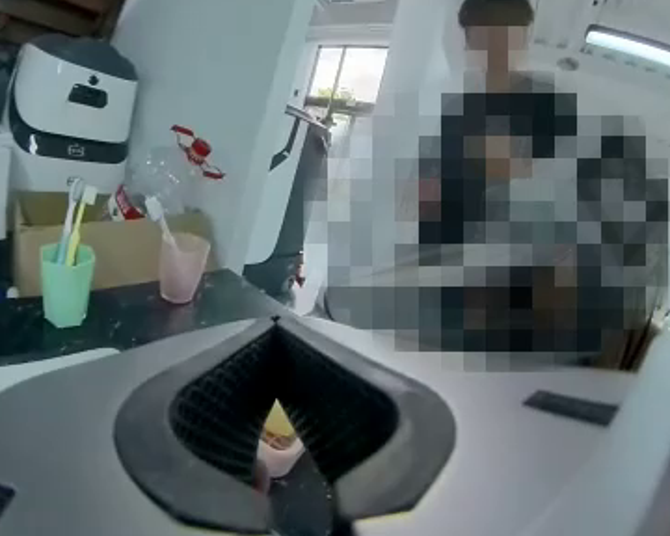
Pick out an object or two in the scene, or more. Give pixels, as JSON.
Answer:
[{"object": "soap", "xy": [280, 417]}]

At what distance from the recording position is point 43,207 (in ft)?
2.25

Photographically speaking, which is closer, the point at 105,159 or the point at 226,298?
the point at 226,298

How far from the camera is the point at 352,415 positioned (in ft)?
0.28

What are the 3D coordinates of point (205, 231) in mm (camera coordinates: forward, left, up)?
(867, 425, 106)

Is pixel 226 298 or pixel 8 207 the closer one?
pixel 226 298

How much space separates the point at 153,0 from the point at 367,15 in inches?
199.89

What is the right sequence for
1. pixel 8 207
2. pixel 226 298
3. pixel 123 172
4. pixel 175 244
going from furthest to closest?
1. pixel 123 172
2. pixel 8 207
3. pixel 226 298
4. pixel 175 244

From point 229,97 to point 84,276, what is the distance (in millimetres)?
788

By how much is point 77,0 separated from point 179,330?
2182 millimetres

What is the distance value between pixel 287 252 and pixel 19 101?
1482mm

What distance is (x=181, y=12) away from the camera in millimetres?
808

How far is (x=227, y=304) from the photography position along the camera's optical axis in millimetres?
475

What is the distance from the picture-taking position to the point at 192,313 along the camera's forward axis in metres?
0.41

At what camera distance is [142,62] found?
3.241 feet

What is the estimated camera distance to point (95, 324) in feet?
0.97

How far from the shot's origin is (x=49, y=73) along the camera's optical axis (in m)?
0.51

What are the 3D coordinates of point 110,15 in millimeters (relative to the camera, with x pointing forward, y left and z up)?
(999, 1510, 1668)
